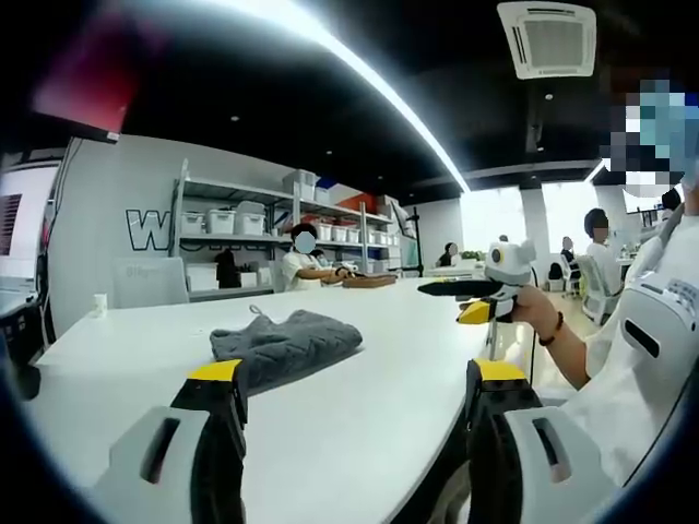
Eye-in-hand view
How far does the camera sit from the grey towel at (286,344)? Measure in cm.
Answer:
I'd say 31.1 cm.
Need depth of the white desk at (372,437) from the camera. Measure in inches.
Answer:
The camera is 6.7 in from the white desk at (372,437).
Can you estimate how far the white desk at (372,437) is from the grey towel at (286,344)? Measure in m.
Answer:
Looks like 0.187 m.
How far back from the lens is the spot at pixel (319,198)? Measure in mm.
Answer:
I'd estimate 3335 mm.
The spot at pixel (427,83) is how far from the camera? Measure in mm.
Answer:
The spot at pixel (427,83) sits about 1988 mm away.
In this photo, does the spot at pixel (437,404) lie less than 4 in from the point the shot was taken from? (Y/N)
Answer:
N.
